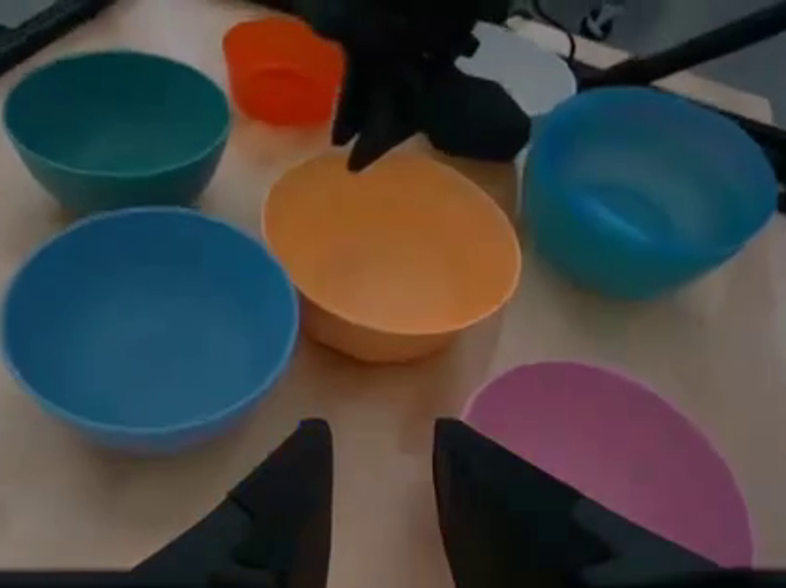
To centre the pink bowl at <572, 414> in the photo, should the camera be panned left or right? Answer: Right.
Does the blue bowl at <149, 309> lie within pixel columns width / 2 to width? Answer: No.
